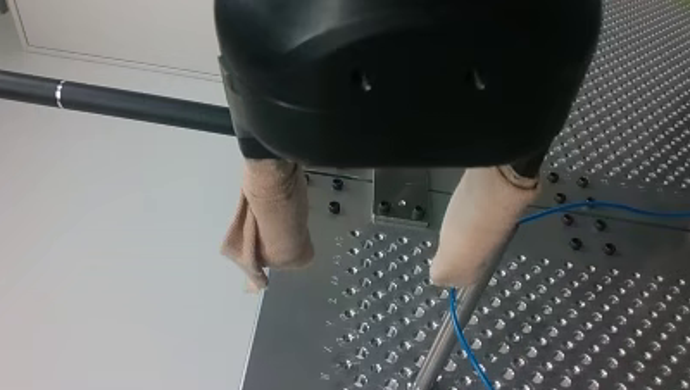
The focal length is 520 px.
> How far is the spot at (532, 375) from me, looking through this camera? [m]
0.355 m
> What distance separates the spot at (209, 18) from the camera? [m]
1.628 m
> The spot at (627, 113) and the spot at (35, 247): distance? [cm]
128.4 cm
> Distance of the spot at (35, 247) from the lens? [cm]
127.7 cm
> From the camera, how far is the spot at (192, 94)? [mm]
1711 mm
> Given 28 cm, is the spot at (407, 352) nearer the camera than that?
no
